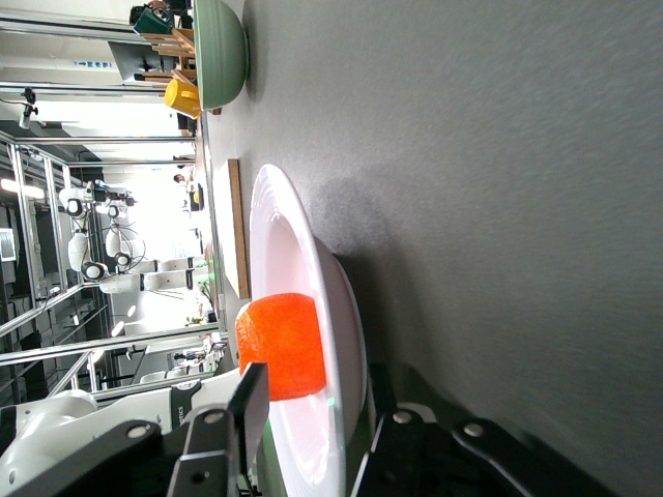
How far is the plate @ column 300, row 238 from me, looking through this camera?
Around 17.3 centimetres.
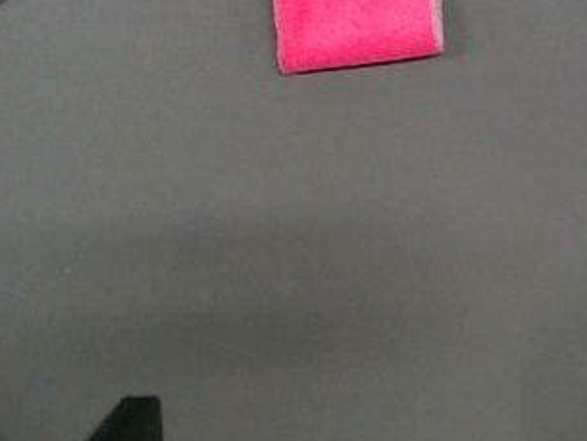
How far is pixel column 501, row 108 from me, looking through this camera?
Around 54.8 centimetres.
